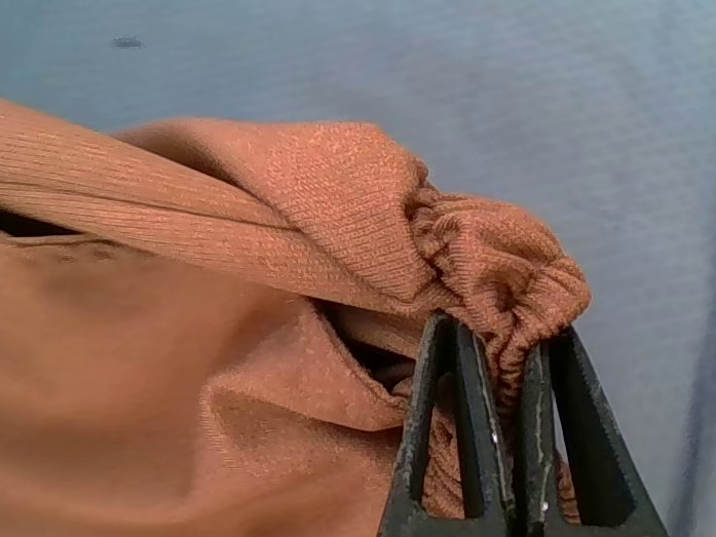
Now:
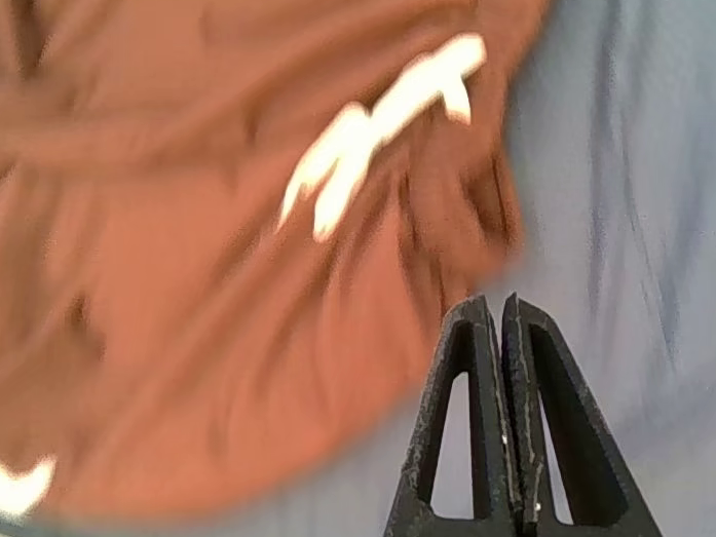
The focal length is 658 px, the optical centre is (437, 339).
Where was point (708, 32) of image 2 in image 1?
out of view
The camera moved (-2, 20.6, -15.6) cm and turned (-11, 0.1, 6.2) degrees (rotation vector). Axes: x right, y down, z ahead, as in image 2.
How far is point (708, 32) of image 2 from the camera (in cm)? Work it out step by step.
Same point in image 1: out of view, so can't triangulate
Estimated depth ≈ 36.6 cm
